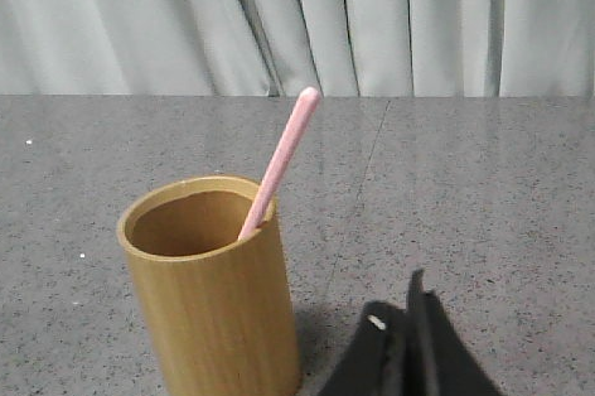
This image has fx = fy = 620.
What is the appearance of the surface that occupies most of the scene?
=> Grey and speckled
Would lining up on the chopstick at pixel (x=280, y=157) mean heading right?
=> no
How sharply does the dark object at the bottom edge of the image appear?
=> It appears blurred and out of focus.
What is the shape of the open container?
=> Roughly cylindrical
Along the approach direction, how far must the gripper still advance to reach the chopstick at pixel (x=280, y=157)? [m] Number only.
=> 0.177
